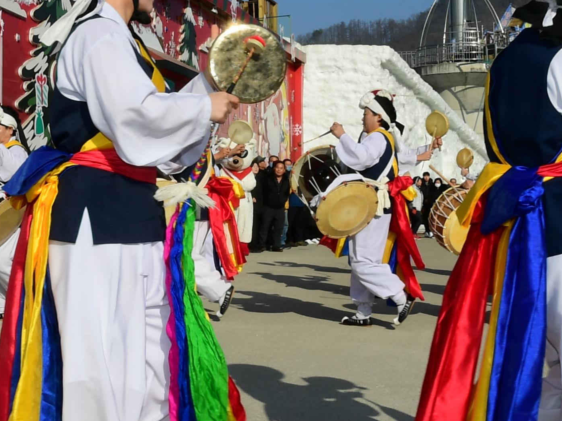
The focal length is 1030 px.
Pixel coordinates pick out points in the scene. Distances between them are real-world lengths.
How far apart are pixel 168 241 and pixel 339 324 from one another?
16.5 feet

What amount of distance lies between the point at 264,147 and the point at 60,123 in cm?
1956

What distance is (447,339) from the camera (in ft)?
11.7

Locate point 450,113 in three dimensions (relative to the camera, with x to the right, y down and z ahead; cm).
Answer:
(495, -287, 3031)

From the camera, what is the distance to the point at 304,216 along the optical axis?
1948cm

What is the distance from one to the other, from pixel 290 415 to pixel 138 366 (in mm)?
1880

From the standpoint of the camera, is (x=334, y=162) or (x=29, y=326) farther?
(x=334, y=162)

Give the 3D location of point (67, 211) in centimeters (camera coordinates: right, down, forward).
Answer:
(-68, 0, 326)

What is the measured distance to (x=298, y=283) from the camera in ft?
39.7

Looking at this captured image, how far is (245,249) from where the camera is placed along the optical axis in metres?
15.0

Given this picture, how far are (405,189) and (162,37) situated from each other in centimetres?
837

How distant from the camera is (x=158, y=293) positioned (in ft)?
11.4

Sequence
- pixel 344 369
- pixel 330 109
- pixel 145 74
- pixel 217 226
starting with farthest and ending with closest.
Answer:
1. pixel 330 109
2. pixel 217 226
3. pixel 344 369
4. pixel 145 74

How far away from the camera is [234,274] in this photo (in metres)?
8.98

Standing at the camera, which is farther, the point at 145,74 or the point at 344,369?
the point at 344,369

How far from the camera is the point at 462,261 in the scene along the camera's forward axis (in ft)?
12.0

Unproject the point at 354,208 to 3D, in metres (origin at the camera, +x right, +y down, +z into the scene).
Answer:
(0.58, -0.02, 8.24)

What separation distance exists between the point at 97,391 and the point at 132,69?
3.28 feet

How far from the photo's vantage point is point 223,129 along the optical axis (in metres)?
13.9

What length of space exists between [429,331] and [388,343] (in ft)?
2.62

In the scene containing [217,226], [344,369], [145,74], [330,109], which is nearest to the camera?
[145,74]

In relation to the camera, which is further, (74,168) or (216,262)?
(216,262)

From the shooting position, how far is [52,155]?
134 inches
